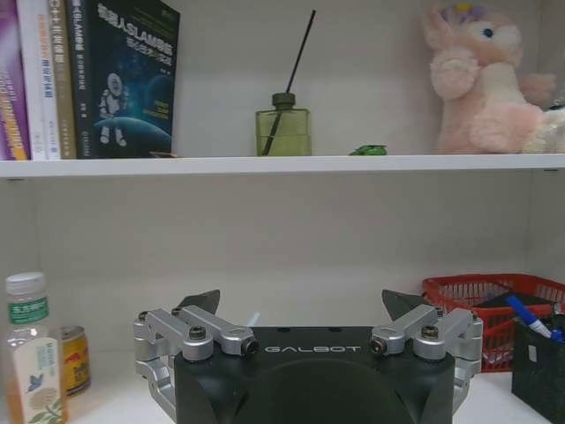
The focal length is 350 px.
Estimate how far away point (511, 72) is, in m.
0.556
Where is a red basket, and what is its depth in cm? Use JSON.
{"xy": [463, 291], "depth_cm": 70.4}
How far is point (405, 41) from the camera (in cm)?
64.9
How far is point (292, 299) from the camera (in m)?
0.683
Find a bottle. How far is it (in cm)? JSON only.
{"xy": [283, 127], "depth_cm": 58.5}
